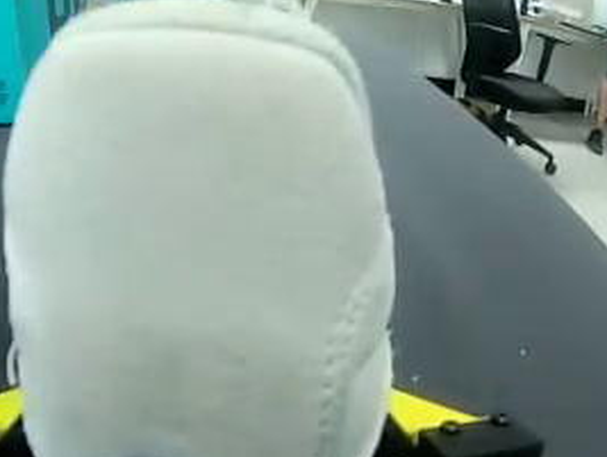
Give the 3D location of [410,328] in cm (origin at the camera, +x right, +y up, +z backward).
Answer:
(4.4, -3.9, -18.7)

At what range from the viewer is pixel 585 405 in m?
0.16

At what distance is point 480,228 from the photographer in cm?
26.2

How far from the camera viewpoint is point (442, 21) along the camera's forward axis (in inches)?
121.37

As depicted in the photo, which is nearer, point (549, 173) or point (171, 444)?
point (171, 444)

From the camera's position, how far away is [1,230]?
0.21 metres

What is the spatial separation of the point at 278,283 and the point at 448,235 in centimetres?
21.4

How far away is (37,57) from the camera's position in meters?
0.33

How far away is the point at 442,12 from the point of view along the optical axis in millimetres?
2967

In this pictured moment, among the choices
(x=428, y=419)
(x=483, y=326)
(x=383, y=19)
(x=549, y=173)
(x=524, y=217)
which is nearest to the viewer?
(x=428, y=419)

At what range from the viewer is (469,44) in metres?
2.21

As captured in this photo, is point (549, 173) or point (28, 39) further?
point (549, 173)

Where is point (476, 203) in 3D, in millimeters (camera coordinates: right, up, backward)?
(110, 15, -289)

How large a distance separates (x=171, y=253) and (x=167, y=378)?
0.02m

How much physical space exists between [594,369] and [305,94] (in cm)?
19.1

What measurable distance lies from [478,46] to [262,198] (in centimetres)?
249.4

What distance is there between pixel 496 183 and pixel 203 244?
309mm

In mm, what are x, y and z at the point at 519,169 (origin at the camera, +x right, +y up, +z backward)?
(173, 45, -352)

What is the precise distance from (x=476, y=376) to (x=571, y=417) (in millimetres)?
44

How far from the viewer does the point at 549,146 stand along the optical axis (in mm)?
2745

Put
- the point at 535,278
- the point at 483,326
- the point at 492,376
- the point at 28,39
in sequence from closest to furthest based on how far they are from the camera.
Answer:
the point at 492,376, the point at 483,326, the point at 535,278, the point at 28,39

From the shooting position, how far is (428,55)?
10.613 feet

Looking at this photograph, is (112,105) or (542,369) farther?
(542,369)
